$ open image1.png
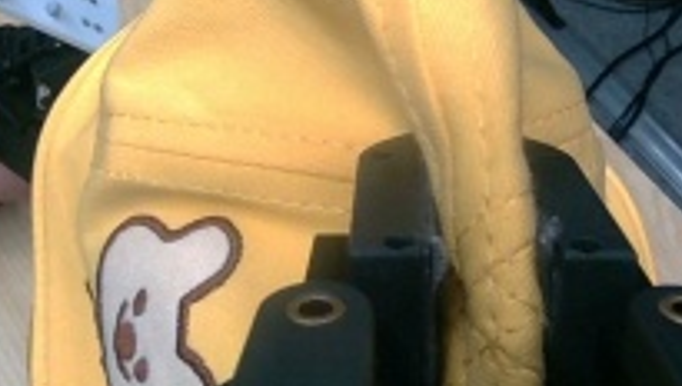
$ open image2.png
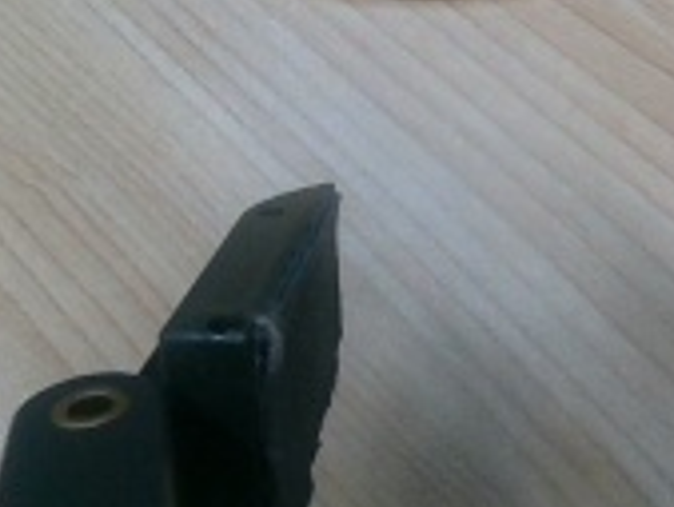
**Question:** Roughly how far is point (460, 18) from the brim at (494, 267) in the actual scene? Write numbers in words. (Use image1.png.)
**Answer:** one inch

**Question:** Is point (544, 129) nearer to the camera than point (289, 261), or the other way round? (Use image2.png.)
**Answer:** point (289, 261)

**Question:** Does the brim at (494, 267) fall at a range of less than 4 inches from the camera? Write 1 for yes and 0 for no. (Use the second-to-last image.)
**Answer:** 1

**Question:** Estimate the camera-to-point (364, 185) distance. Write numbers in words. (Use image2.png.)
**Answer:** six inches

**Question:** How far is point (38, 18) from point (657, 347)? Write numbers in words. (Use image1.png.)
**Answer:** thirteen inches

